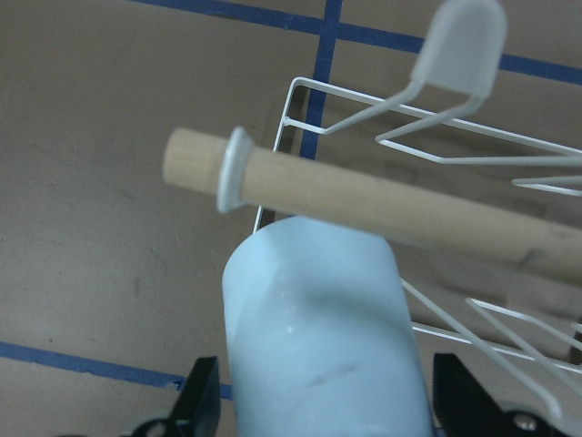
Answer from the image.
Question: What distance separates the spot at [245, 41] from the camera?
Answer: 10.2 in

Question: What distance separates the spot at [180, 198] from the camera?
Answer: 10.5 in

Question: What distance separates the spot at [12, 339] from the camera?
Answer: 10.8 in

Question: What distance separates the spot at [91, 248] from the camera?
Answer: 10.6 in

Question: What distance separates the spot at [204, 213] from the camera?
Answer: 10.5 in

